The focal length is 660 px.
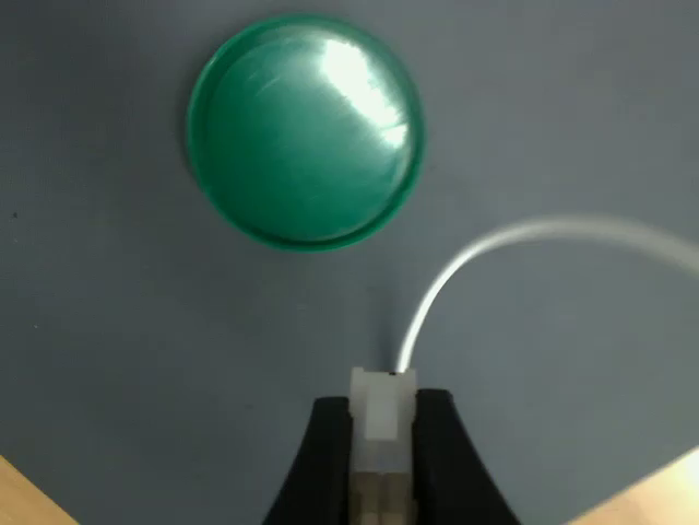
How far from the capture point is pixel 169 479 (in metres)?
0.282

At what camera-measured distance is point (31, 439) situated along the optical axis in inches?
10.66

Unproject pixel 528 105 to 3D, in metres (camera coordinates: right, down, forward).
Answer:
(0.065, -0.058, 0.245)

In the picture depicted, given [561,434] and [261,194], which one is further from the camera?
[561,434]

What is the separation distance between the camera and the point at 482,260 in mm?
262

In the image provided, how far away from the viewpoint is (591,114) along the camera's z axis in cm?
24.8

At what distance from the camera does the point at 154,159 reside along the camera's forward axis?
0.239 meters

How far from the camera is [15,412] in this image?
26.7 cm

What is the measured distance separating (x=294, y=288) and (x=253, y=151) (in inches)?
2.17

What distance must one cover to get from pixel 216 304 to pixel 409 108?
0.104 metres

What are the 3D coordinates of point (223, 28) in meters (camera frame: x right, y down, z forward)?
(-0.044, -0.080, 0.228)

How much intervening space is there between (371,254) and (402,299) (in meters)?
0.023

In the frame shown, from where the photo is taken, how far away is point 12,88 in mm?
228

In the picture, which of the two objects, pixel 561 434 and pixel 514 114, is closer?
pixel 514 114

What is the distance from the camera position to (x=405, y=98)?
0.240m

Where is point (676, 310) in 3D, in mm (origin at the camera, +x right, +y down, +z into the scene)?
(134, 19, 277)

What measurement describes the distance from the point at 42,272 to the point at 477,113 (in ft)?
0.564

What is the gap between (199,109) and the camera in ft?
0.772

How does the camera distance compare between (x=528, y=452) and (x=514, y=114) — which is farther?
(x=528, y=452)

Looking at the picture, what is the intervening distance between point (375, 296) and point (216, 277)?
0.062m
